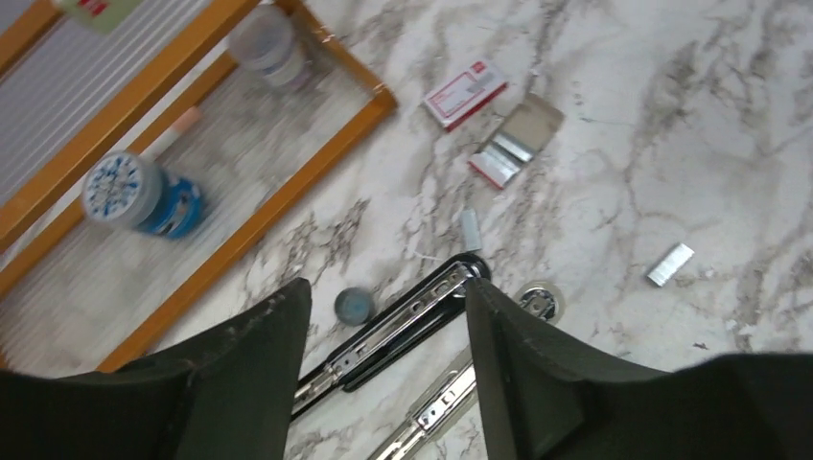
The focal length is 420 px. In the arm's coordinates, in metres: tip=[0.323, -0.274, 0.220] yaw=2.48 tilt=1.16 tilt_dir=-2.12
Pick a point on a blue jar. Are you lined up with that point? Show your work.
Blue jar: at (139, 198)
Spot straight below the gripper: (458, 322)
Gap right in the picture ≈ -0.246 m
Gap up in the picture ≈ 0.098 m
Picture right, in the arm's axes = (cos(yaw), sin(yaw)) = (cos(2.48), sin(2.48)) = (-0.789, 0.614)
Picture up, in the arm's axes = (-sin(yaw), cos(yaw)) = (-0.614, -0.789)
Move = gap right × picture right + gap up × picture up = -0.246 × (-0.789, 0.614) + 0.098 × (-0.614, -0.789) = (0.134, -0.228) m
New position = tip + move = (0.323, -0.274) + (0.134, -0.228) = (0.457, -0.502) m
Length of the move = √(0.134² + (-0.228)²) = 0.264 m
Lined up (within 0.02 m)? 0.264 ≥ 0.02, so no
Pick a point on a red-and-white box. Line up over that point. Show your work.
Red-and-white box: at (464, 93)
Spot straight below the gripper: (458, 322)
Gap right in the picture ≈ 0.016 m
Gap up in the picture ≈ 0.200 m
Picture right, in the arm's axes = (cos(yaw), sin(yaw)) = (cos(2.48), sin(2.48)) = (-0.789, 0.614)
Picture up, in the arm's axes = (-sin(yaw), cos(yaw)) = (-0.614, -0.789)
Move = gap right × picture right + gap up × picture up = 0.016 × (-0.789, 0.614) + 0.200 × (-0.614, -0.789) = (-0.135, -0.148) m
New position = tip + move = (0.323, -0.274) + (-0.135, -0.148) = (0.188, -0.422) m
Length of the move = √((-0.135)² + (-0.148)²) = 0.200 m
Lined up to begin with (within 0.02 m)? 0.200 ≥ 0.02, so no
